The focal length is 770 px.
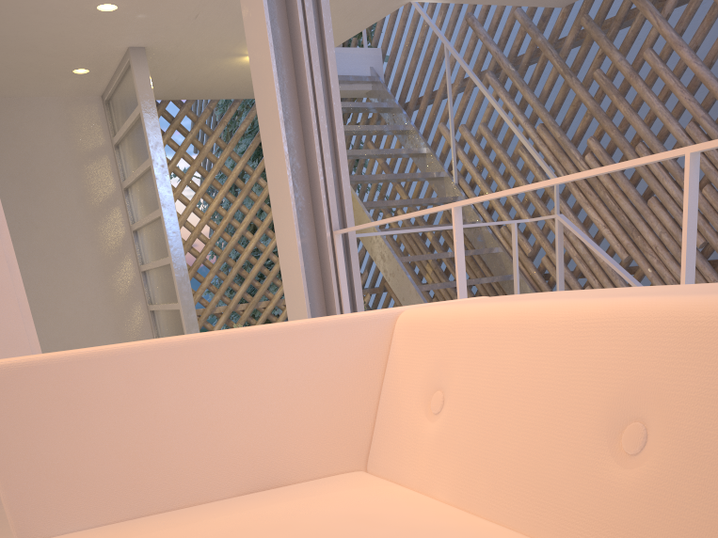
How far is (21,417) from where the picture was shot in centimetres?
65

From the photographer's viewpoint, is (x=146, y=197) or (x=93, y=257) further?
(x=93, y=257)

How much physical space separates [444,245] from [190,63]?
1.28 m

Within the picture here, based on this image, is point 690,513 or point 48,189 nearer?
point 690,513

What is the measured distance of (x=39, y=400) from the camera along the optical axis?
657 millimetres

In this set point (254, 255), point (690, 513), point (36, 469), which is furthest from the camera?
point (254, 255)

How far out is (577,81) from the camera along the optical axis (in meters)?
3.14

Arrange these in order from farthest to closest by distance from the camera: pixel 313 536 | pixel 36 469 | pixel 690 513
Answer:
1. pixel 36 469
2. pixel 313 536
3. pixel 690 513

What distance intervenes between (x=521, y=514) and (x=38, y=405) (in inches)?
15.8

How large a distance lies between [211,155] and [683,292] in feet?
12.4

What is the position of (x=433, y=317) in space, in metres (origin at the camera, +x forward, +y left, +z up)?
(0.72, -0.07, -0.04)

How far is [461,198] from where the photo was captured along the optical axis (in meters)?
3.68

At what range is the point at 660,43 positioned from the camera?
5.05 metres

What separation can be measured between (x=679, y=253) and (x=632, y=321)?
2.42 metres

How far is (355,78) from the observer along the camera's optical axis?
413cm

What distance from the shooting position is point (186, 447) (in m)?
0.70

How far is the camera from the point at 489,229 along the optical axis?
3545 mm

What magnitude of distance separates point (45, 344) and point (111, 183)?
29.0 inches

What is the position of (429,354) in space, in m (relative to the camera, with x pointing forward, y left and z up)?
(0.71, -0.06, -0.07)

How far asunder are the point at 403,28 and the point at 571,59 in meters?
1.98

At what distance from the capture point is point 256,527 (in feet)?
1.87

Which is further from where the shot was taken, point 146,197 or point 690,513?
point 146,197

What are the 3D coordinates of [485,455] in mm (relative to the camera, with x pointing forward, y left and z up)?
(589, -96, -133)
